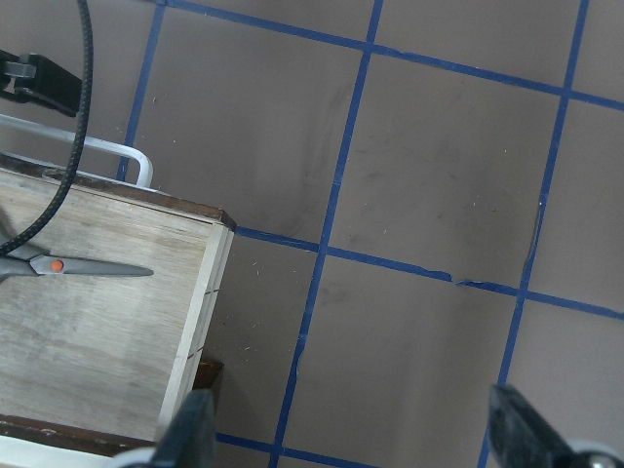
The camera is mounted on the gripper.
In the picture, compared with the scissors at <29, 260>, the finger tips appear lower.
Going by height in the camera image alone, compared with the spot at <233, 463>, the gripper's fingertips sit higher.
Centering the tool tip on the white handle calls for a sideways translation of 15.4 cm to the left.
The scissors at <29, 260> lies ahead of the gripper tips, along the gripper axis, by 23.4 cm.
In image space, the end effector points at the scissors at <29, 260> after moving up.
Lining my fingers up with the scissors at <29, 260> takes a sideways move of 26.2 cm to the left.
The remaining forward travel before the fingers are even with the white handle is 22.7 cm.
